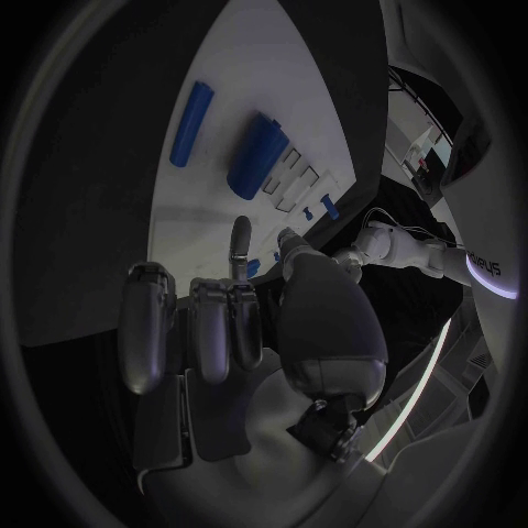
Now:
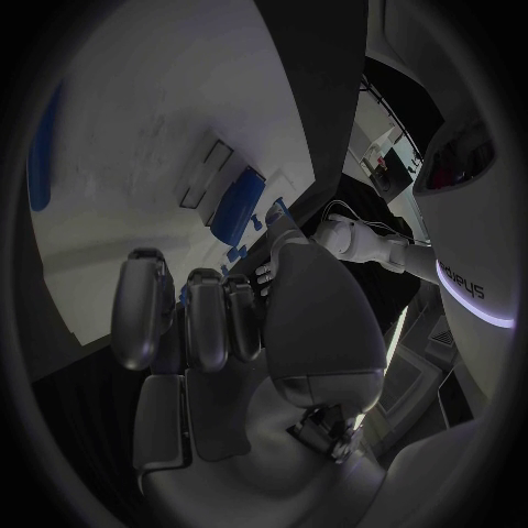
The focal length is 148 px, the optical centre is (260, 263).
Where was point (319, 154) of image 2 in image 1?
[358, 157]
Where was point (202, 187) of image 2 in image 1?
[277, 178]
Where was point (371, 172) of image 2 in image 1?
[413, 174]
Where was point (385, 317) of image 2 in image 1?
[425, 331]
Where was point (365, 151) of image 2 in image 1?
[406, 152]
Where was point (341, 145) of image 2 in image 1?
[377, 148]
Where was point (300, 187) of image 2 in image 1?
[344, 187]
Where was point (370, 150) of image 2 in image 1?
[410, 151]
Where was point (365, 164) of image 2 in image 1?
[407, 166]
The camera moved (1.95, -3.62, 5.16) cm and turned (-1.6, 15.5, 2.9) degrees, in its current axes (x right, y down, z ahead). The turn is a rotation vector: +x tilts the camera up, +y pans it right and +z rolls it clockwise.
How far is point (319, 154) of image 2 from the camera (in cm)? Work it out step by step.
Same point in image 1: (358, 157)
Lens distortion: too large to triangulate
Depth by eye ≈ 22.2 cm
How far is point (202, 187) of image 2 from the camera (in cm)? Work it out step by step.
Same point in image 1: (277, 178)
Lens distortion: too large to triangulate
Depth by eye ≈ 11.3 cm
